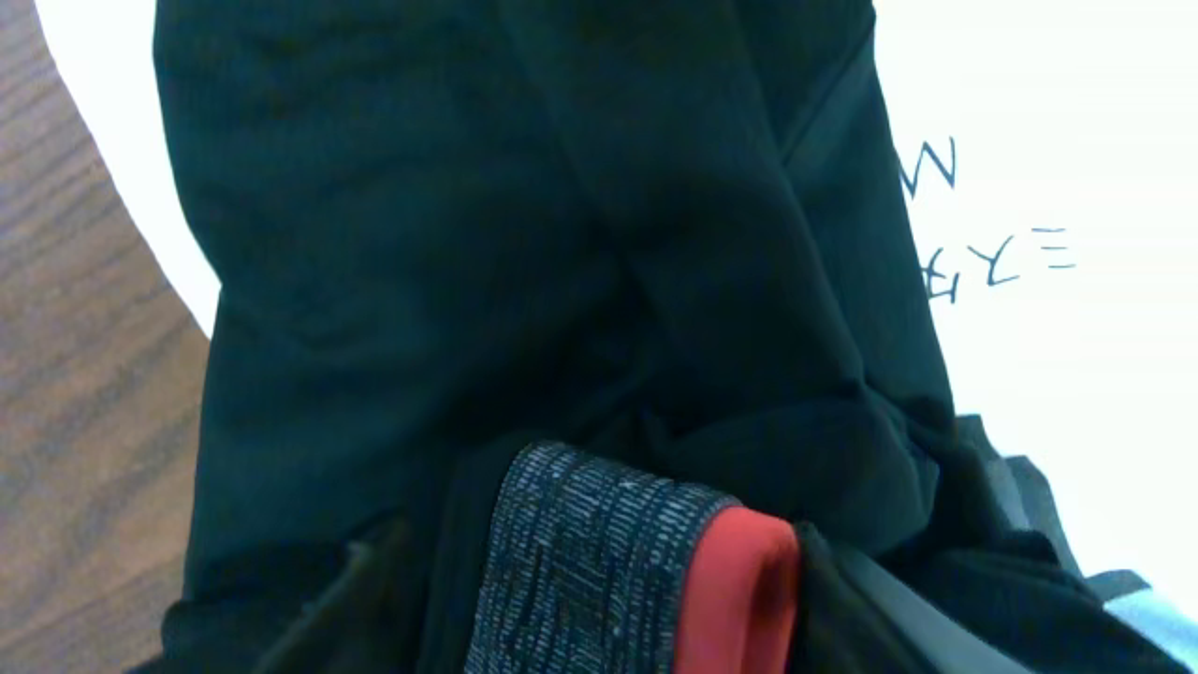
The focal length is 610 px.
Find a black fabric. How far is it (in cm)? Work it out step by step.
Position in the image: (543, 205)
Edge pixels: (214, 337), (932, 333)
Size in the image = sqrt((932 - 214)^2 + (337 - 333)^2) = 718 px
Real size ≈ 16.0 cm
Depth = focal length * real size / size in the image = 610 * 16.0 / 718 = 13.6 cm
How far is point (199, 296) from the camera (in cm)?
14.9
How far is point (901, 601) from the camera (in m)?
0.063
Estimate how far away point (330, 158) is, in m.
0.132
